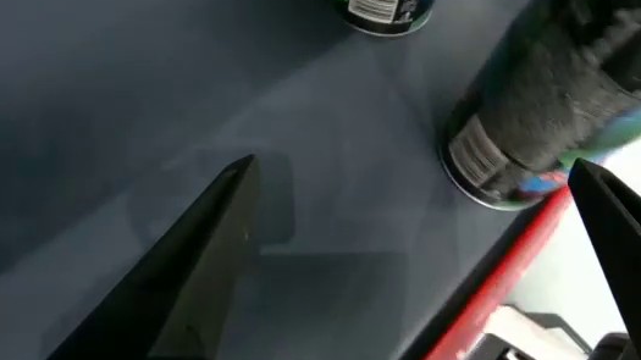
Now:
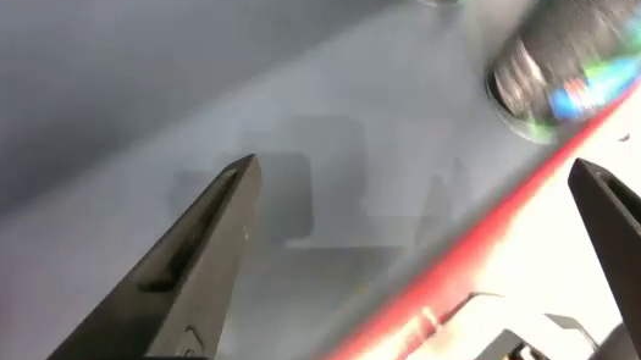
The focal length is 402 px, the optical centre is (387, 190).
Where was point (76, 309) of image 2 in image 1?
out of view
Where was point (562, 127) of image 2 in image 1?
[535, 198]
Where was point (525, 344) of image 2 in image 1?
[510, 347]
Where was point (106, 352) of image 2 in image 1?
on the gripper
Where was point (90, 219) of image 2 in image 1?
out of view
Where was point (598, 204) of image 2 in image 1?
on the gripper
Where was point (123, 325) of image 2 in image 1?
on the gripper
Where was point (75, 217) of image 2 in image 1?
out of view
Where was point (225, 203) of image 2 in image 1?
on the gripper
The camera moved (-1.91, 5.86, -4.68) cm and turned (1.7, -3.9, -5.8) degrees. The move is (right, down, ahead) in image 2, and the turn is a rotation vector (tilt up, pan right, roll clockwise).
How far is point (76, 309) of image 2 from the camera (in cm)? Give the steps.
Same point in image 1: out of view, so can't triangulate
Depth by eye ~ 17.8 cm
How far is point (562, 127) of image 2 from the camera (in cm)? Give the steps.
Same point in image 1: (535, 198)
Lens distortion: small
Without the rotation = (535, 198) rotated by (-1.7, 3.9, 5.8) degrees = (565, 227)
Parallax in y = 227 - 127 = 100 px
Pixels from centre = 227 - 190 = 37 px
Depth = (focal length * move down - pixels from centre * move ahead) / parallax = (402 * 5.86 - 37 * (-4.68)) / 100 = (2355.72 - (-173.16)) / 100 = 2528.88 / 100 = 25.3 cm
